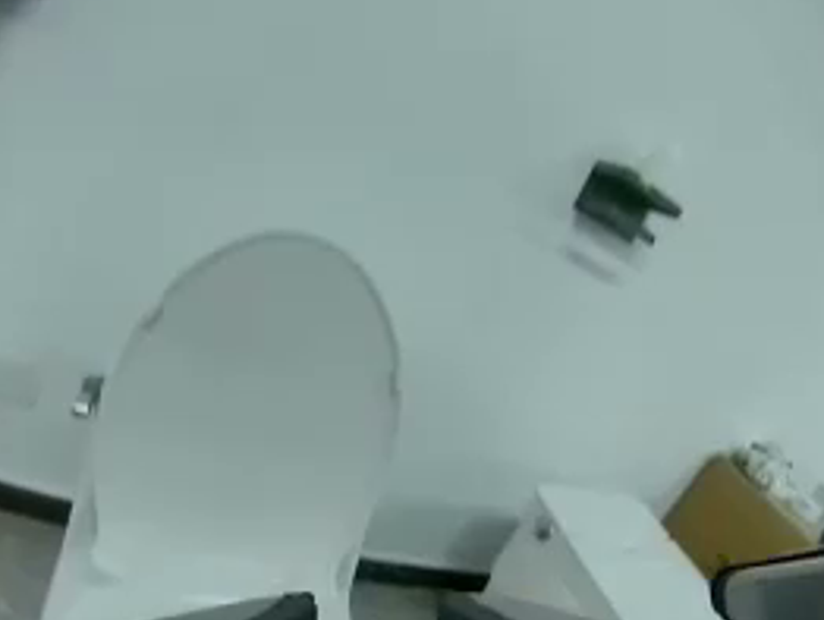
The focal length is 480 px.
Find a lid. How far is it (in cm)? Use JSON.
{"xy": [250, 410], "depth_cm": 54.5}
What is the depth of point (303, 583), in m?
0.597
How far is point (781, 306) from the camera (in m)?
1.056
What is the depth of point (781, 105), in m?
0.801
